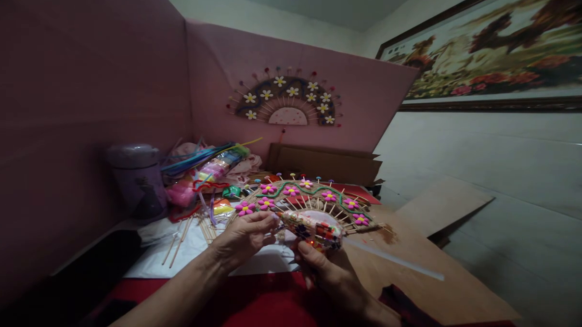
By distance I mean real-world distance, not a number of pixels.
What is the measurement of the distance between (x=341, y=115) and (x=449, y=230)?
4.617 ft

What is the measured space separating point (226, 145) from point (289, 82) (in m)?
0.356

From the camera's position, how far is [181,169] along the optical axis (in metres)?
0.356

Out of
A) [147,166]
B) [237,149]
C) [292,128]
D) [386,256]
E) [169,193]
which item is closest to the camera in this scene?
[386,256]

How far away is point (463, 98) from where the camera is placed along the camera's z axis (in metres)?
1.161

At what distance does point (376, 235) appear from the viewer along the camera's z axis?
15.91 inches

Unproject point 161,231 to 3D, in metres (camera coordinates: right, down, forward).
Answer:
(-0.263, 0.183, 0.283)

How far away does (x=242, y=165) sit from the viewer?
0.524 meters

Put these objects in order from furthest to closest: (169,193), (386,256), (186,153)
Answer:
(186,153)
(169,193)
(386,256)

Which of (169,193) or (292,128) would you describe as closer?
(169,193)

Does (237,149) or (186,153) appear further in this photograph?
(237,149)

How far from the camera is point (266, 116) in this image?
549mm

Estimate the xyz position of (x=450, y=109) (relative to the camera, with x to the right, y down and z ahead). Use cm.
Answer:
(120.2, -55.0, 124.8)

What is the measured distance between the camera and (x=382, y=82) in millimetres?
574

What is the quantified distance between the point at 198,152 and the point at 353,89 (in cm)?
60.7

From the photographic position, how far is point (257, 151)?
618 millimetres

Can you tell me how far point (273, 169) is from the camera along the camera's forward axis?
64.3 centimetres

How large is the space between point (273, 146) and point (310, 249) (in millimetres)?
493

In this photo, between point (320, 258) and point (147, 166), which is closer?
point (320, 258)

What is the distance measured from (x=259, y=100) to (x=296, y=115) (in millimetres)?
149

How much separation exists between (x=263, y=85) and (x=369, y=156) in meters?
0.568

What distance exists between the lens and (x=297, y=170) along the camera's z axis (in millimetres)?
619

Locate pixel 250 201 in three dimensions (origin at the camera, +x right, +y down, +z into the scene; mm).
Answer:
(-102, 123, 363)
